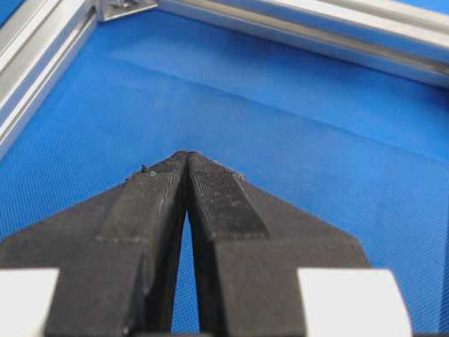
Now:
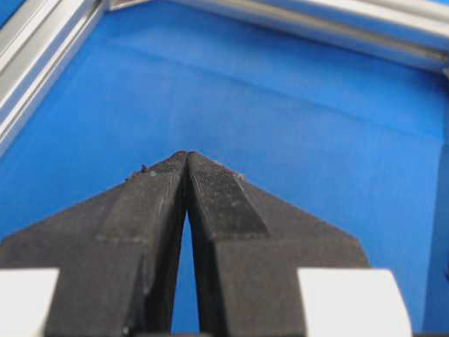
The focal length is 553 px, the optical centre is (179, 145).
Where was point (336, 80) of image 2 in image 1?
[340, 95]
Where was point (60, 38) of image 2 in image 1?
[50, 50]
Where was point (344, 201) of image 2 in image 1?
[347, 225]
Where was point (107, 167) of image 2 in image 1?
[95, 186]
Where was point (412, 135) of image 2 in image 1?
[419, 155]
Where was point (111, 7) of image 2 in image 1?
[105, 18]
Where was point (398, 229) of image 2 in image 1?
[404, 257]
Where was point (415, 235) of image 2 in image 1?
[423, 264]
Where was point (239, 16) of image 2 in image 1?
[239, 28]
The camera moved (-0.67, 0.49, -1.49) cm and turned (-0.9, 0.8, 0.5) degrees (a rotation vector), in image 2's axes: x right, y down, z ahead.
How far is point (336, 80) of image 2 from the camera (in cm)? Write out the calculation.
Same point in image 1: (340, 95)
Lens distortion: small
Without the rotation = (340, 95) rotated by (0.9, -0.8, -0.5) degrees = (331, 85)
Shift in x = 331 - 336 = -5 px, too small to triangulate
Depth: about 31.6 cm
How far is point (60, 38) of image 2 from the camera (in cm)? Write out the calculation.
Same point in image 1: (50, 50)
Lens distortion: small
Without the rotation = (50, 50) rotated by (0.9, -0.8, -0.5) degrees = (41, 42)
Shift in x = 41 - 60 = -19 px
Pixels from centre = 41 - 179 = -138 px
Depth = (focal length * move right - pixels from centre * move ahead) / shift = (553 * (-0.67) - (-138) * (-1.49)) / (-19) = (-370.51 - 205.62) / (-19) = -576.13 / (-19) = 30.3 cm
